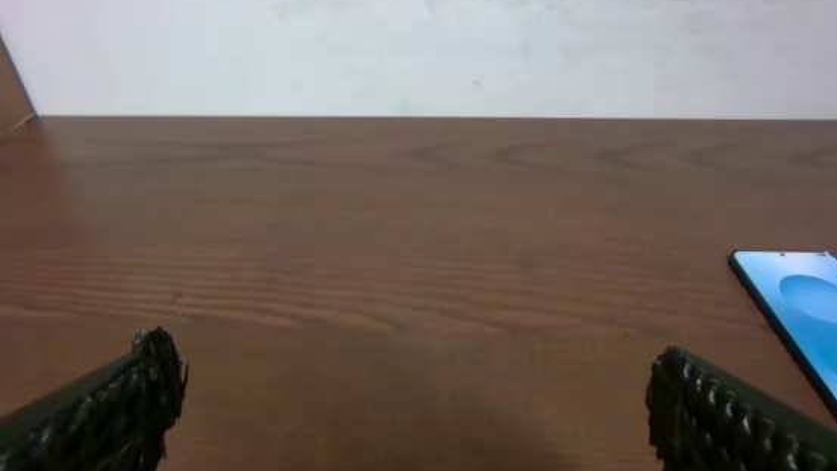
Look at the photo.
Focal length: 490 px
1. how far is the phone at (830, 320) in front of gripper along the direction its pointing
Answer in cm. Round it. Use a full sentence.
The forward offset of the phone at (830, 320) from the gripper's fingertips along the approach axis is 18 centimeters.
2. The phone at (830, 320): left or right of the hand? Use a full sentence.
With respect to the fingers, the phone at (830, 320) is located on the right.
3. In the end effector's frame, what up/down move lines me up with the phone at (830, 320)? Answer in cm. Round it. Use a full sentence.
The TCP, moving up or down in the tool frame to center on the phone at (830, 320), needs to go 13 centimeters down.
